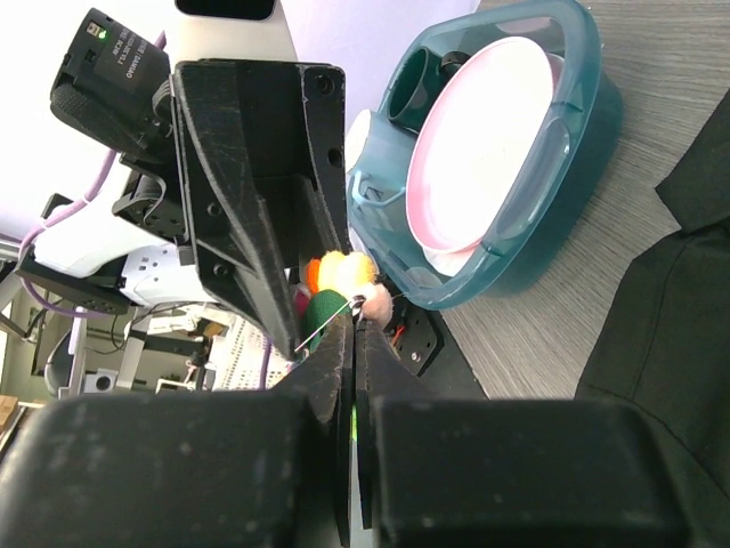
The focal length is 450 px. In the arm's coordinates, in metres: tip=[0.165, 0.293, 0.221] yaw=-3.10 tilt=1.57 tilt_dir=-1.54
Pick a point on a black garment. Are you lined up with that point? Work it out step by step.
Black garment: pixel (659, 359)
Where the gripper would land, going straight down: (718, 437)
Gap right in the picture ≈ -0.005 m
Gap up in the picture ≈ 0.044 m
Picture right, in the arm's axes = (cos(yaw), sin(yaw)) = (cos(-3.10), sin(-3.10)) = (-0.999, -0.042)
Picture up, in the arm's axes = (-sin(yaw), cos(yaw)) = (0.042, -0.999)
Move = gap right × picture right + gap up × picture up = -0.005 × (-0.999, -0.042) + 0.044 × (0.042, -0.999) = (0.007, -0.044) m
Goal = tip + move = (0.165, 0.293) + (0.007, -0.044) = (0.172, 0.249) m
Distance to move = √(0.007² + (-0.044)²) = 0.045 m
Lined up (within 0.02 m)? 0.045 ≥ 0.02, so no
